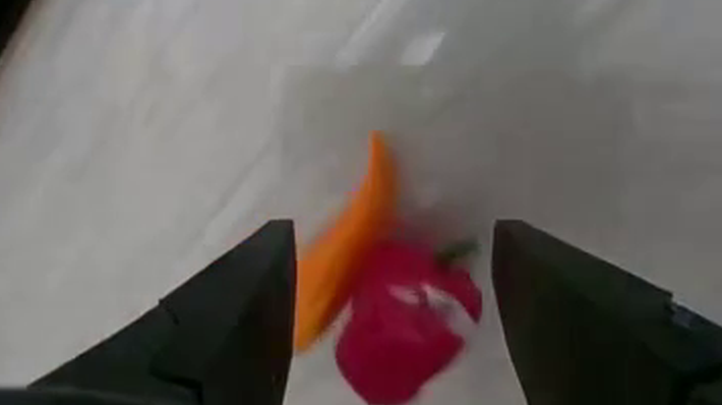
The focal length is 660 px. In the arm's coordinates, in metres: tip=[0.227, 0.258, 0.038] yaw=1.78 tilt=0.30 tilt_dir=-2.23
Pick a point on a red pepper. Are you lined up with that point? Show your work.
Red pepper: at (413, 302)
Where the gripper would land: (420, 211)
Offset right in the image ≈ 0.001 m
Offset up in the image ≈ -0.014 m
Image right, in the arm's axes = (cos(yaw), sin(yaw)) = (cos(1.78), sin(1.78)) = (-0.208, 0.978)
Image up, in the arm's axes = (-sin(yaw), cos(yaw)) = (-0.978, -0.208)
Move = offset right · image right + offset up · image up = 0.001 · (-0.208, 0.978) + (-0.014) · (-0.978, -0.208) = (0.013, 0.004) m
Goal = tip + move = (0.227, 0.258) + (0.013, 0.004) = (0.240, 0.262) m
Length of the move = √(0.013² + 0.004²) = 0.014 m
Lined up (within 0.02 m)? 0.014 < 0.02, so yes
